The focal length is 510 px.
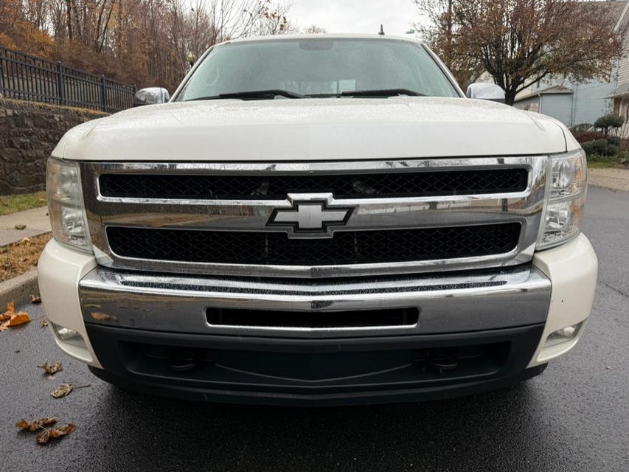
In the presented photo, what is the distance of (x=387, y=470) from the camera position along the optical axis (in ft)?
6.40

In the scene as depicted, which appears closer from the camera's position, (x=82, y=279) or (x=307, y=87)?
(x=82, y=279)

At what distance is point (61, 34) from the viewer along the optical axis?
2389 centimetres

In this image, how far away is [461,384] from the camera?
176 centimetres

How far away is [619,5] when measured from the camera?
3869 centimetres

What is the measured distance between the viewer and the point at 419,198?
5.53 ft

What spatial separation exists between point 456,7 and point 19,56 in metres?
18.8

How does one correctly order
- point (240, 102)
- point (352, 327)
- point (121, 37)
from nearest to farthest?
point (352, 327)
point (240, 102)
point (121, 37)

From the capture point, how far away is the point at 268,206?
1.66 metres

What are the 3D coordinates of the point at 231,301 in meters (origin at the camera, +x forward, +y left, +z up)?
(1.64, 0.27, -0.21)

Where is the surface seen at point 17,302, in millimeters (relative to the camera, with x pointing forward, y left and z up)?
(3853, 2270, -510)

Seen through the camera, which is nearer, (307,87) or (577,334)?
(577,334)

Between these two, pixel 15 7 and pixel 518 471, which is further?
pixel 15 7

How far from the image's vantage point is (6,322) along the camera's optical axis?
137 inches

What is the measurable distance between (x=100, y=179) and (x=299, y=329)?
867mm

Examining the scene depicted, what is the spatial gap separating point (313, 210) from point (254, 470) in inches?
41.6

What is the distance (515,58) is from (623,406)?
21622 mm

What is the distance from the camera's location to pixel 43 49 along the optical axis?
20.7 meters

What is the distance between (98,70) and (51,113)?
12.9m

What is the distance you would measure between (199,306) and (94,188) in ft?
1.88

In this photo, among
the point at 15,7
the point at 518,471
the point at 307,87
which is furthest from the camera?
the point at 15,7

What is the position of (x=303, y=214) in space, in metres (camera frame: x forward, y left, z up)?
(1.65, 0.04, 0.07)

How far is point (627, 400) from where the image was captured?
248 cm
